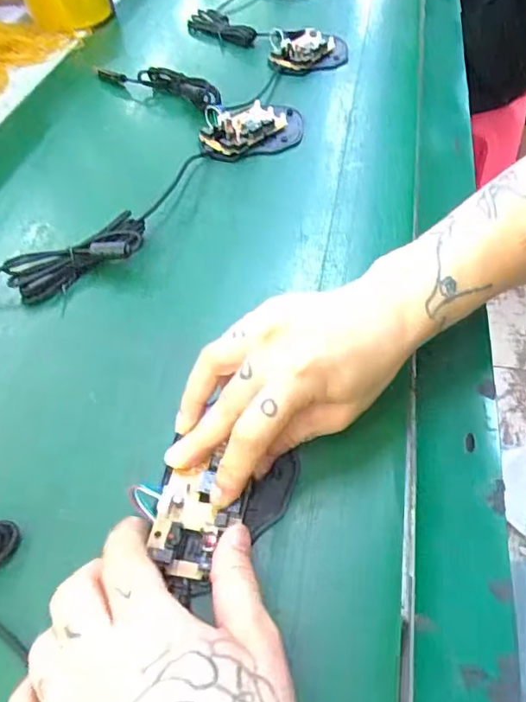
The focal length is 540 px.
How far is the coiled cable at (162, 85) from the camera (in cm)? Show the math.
Endpoints: (97, 69), (219, 106)
Actual size ≈ 13.7 cm
Apparent size = sqrt((219 - 97)^2 + (106 - 69)^2) = 127 px
Depth = focal length * actual size / apparent size = 540 * 13.7 / 127 = 58.3 cm
